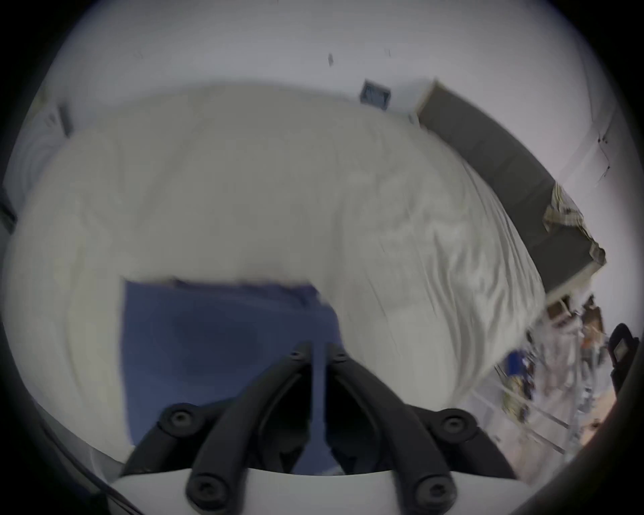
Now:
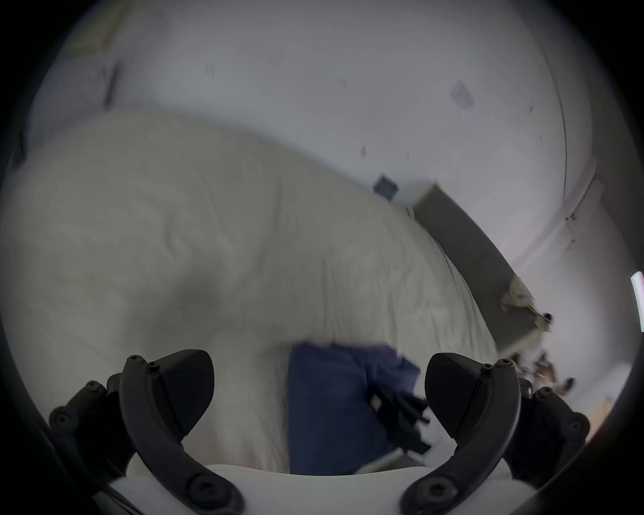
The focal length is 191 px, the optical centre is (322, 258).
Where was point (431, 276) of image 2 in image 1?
[439, 182]
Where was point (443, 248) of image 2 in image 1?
[460, 154]
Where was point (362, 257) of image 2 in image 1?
[294, 162]
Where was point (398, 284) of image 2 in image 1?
[364, 189]
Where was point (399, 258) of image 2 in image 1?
[377, 159]
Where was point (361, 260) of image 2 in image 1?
[290, 165]
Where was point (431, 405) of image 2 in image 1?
on the gripper
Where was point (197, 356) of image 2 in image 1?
on the gripper
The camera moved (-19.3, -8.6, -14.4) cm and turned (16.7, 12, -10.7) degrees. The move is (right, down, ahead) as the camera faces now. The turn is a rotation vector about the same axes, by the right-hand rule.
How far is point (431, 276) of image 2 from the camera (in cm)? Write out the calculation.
Match in image 1: (439, 182)
Lens distortion: too large to triangulate
Depth by eye ≈ 68.7 cm
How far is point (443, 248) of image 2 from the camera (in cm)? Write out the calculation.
Match in image 1: (460, 154)
Lens distortion: too large to triangulate
Depth by eye ≈ 100.4 cm
